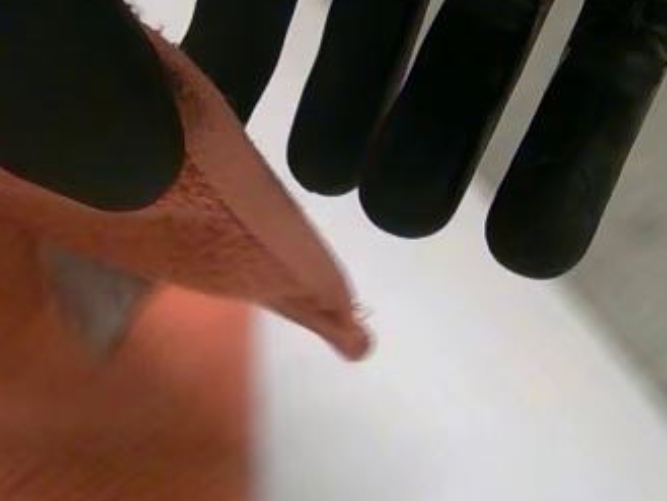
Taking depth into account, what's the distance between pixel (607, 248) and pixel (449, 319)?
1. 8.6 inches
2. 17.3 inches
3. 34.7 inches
1
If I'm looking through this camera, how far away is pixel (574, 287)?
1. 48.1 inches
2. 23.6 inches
2
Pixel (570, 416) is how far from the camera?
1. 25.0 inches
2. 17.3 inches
2
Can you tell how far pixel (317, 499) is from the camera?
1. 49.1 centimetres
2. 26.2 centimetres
2
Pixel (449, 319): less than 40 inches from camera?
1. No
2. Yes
2
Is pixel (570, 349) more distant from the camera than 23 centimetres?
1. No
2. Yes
2
